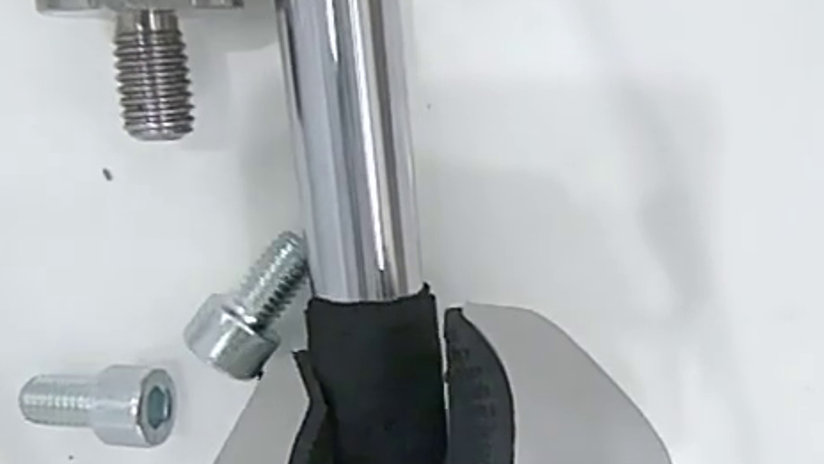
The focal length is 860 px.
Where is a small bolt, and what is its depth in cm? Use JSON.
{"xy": [126, 402], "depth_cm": 13.2}
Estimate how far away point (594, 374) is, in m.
0.107
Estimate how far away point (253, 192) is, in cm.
12.7
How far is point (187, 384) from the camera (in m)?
0.137
